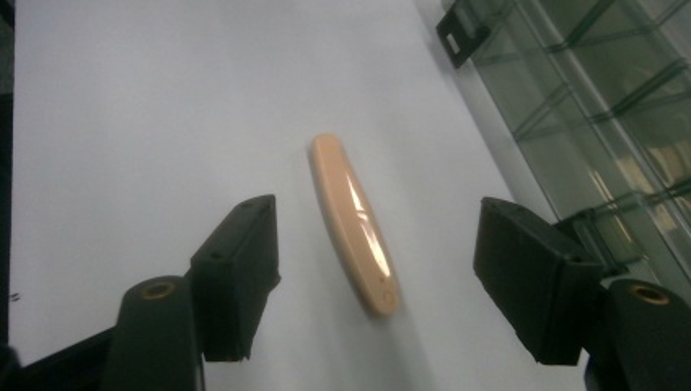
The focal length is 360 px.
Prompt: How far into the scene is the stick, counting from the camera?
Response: around 14.4cm

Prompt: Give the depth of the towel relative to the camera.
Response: no towel in this image

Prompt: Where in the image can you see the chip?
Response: no chip visible

